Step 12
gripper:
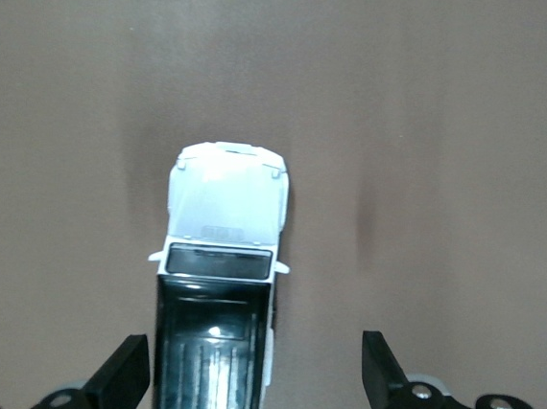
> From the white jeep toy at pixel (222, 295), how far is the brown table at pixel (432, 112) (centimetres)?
13.0
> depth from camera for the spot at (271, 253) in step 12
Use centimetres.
14.3
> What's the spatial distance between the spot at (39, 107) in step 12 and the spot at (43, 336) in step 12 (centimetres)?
11.6
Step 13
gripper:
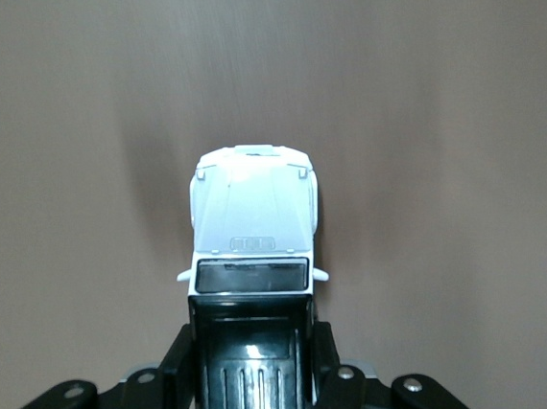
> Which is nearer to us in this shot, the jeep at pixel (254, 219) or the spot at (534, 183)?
jeep at pixel (254, 219)
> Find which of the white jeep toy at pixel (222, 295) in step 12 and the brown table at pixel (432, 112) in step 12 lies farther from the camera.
brown table
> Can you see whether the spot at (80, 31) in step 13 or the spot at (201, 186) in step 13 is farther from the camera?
spot at (80, 31) in step 13
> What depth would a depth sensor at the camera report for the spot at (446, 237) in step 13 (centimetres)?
17.4
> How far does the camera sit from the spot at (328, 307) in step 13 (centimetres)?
17.9
